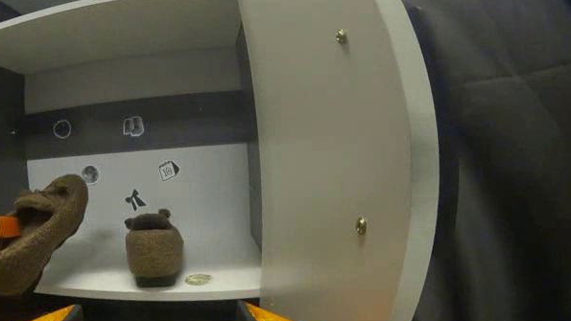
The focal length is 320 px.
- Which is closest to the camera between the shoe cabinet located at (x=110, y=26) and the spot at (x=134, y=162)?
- the shoe cabinet located at (x=110, y=26)
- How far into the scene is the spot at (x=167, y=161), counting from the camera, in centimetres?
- 56.9 cm
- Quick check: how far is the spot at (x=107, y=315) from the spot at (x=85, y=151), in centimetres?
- 40.2 cm
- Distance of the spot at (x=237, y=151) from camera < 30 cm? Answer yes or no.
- no
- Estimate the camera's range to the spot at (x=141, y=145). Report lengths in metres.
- 0.555 m
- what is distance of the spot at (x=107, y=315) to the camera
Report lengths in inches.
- 18.5 in
